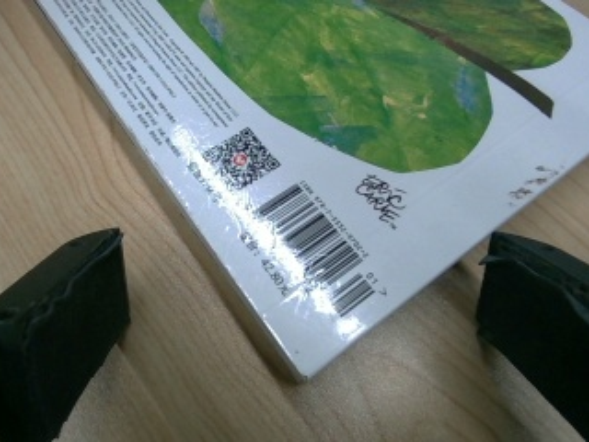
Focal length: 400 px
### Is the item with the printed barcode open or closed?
It is closed.

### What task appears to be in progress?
The gripper appears to be positioned to grasp the book.

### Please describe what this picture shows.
A glossy book with a green leaf illustration, a barcode and a QR code lies on a wood-grain surface between two dark gripper fingers.

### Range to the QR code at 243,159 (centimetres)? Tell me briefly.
Somewhere near 9.1 centimetres.

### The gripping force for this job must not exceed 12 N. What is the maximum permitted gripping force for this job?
12 N

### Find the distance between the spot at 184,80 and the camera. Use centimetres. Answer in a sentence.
The depth is 11.5 centimetres.

